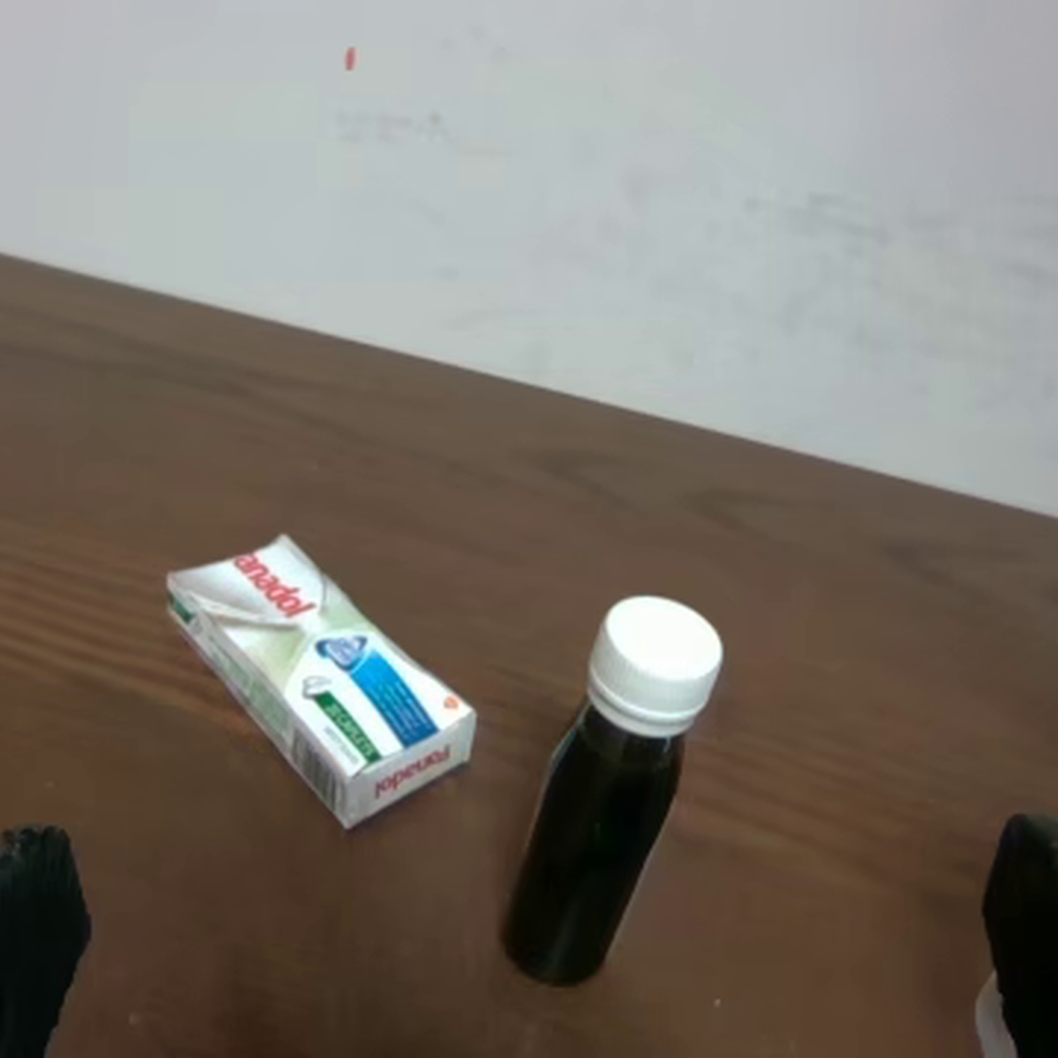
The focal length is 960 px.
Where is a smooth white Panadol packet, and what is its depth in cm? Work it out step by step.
Position in the image: (365, 721)
Endpoints: (257, 719), (369, 624)
Span in pixels = √((369 - 257)² + (719 - 624)²) = 147 px
Real span ≈ 4.8 cm
Depth = focal length × real span / span in pixels = 960 × 4.8 / 147 = 31.3 cm
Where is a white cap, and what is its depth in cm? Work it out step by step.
Position in the image: (659, 645)
Endpoints: (632, 732), (674, 604)
Span in pixels = √((674 - 632)² + (732 - 604)²) = 135 px
Real span ≈ 3.3 cm
Depth = focal length × real span / span in pixels = 960 × 3.3 / 135 = 23.5 cm
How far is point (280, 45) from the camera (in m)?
0.54
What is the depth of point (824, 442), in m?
0.60
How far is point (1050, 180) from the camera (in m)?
0.51
